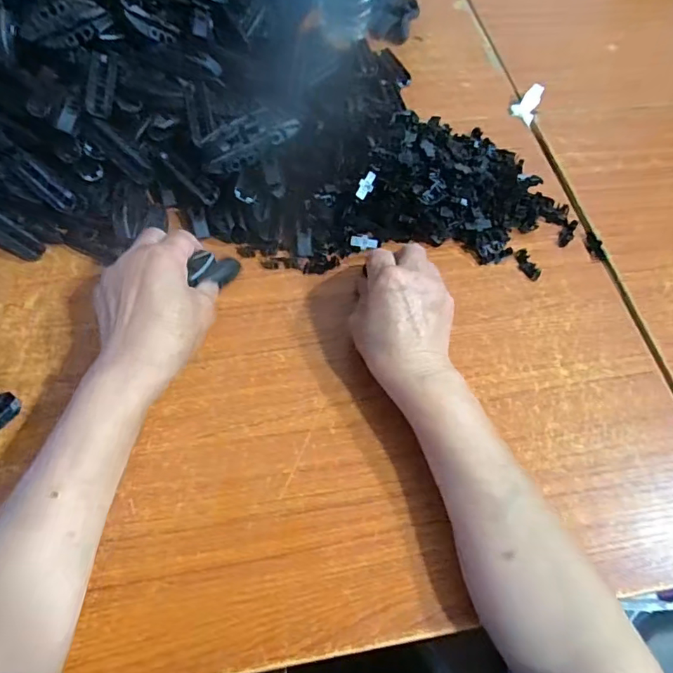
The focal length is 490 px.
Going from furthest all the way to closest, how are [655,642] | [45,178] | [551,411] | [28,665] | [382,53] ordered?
[382,53], [655,642], [45,178], [551,411], [28,665]

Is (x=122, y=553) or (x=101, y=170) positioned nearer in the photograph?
(x=122, y=553)

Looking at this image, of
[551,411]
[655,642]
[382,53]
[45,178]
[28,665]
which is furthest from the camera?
[382,53]

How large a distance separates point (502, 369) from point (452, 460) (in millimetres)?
123

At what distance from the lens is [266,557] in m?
0.340

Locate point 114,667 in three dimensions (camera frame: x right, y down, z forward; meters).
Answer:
(-0.138, 0.206, 0.307)

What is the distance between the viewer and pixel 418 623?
0.325 metres

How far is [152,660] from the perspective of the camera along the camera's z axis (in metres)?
0.310

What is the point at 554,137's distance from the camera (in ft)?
1.888

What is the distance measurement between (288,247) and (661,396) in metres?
0.351

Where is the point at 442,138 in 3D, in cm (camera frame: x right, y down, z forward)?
(10.2, -19.1, 47.6)

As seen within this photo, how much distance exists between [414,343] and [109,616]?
0.274m

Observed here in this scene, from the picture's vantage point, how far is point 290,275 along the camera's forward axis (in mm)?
461

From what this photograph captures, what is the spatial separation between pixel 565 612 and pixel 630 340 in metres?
0.258

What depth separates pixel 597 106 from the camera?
0.616 meters

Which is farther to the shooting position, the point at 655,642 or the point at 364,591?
the point at 655,642

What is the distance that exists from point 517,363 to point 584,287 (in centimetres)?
11.4

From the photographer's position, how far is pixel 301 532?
349mm

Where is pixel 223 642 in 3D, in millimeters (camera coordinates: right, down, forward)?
(-73, 196, 316)

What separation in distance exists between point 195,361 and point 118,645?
203mm

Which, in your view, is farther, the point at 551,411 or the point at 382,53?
the point at 382,53

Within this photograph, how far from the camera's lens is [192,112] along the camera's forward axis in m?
0.463

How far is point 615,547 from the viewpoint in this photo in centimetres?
35.6
